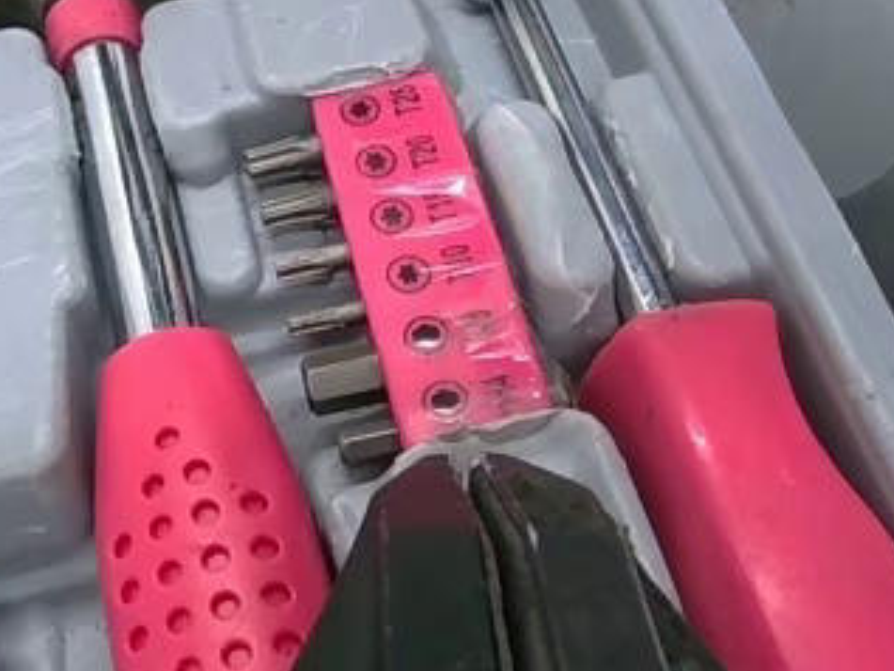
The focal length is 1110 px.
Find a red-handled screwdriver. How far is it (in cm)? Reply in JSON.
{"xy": [796, 582], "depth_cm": 9.8}
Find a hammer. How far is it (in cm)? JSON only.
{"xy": [212, 573], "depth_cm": 10.3}
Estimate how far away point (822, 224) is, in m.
0.12
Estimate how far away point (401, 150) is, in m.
0.13
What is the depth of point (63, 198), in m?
0.13
